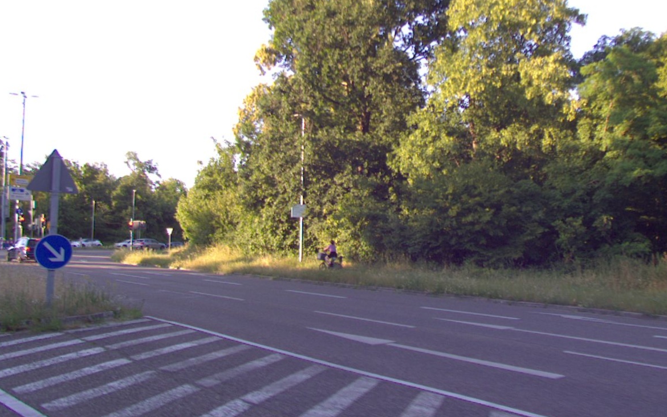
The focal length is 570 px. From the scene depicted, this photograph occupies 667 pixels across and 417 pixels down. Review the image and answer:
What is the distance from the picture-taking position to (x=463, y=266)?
27.5 m

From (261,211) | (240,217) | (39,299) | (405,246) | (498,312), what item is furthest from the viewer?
(240,217)

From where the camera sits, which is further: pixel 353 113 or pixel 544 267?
pixel 353 113

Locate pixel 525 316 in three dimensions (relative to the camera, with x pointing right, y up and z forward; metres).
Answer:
(4.80, -2.61, 13.72)

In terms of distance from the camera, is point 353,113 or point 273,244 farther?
point 273,244

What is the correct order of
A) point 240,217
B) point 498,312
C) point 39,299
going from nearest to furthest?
point 39,299 < point 498,312 < point 240,217

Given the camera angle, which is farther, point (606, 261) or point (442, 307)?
point (606, 261)

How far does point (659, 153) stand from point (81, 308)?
76.9 feet

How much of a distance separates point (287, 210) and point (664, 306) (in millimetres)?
22830

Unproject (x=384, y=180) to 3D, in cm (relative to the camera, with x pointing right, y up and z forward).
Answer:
(318, 168, 3487)

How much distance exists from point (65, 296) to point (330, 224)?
812 inches

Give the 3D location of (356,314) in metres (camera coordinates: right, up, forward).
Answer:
(0.54, -2.37, 13.13)

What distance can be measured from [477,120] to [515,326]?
68.6 ft

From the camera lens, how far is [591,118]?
94.3ft

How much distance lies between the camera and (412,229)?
2911 centimetres

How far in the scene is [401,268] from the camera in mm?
27688

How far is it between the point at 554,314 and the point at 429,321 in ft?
15.4

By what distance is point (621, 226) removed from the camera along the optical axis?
25853 mm

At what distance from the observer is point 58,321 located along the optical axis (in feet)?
32.2

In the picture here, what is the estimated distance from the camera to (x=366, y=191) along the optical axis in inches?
1177

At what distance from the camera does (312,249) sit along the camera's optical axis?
113ft

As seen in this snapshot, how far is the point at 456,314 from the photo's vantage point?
13661 millimetres

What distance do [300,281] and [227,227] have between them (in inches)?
882
